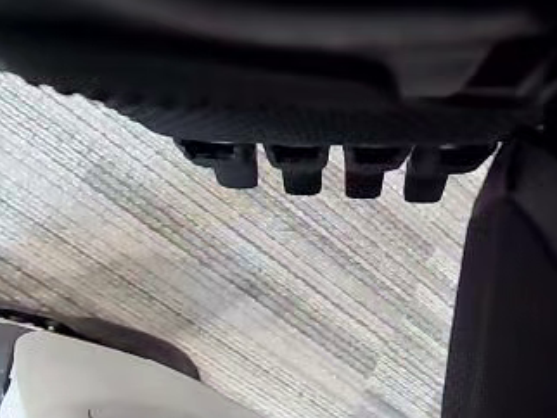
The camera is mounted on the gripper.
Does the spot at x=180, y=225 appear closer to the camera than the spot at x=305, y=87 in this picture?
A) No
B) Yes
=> A) No
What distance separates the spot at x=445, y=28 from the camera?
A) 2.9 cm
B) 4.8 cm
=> B) 4.8 cm
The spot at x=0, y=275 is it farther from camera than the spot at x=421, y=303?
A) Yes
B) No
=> B) No
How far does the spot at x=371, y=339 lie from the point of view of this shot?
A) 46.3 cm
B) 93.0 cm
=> A) 46.3 cm
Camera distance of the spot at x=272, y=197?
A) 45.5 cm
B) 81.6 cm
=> A) 45.5 cm
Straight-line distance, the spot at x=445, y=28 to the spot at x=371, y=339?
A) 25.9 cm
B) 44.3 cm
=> B) 44.3 cm
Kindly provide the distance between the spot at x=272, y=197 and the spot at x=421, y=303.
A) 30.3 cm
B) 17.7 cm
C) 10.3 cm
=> B) 17.7 cm
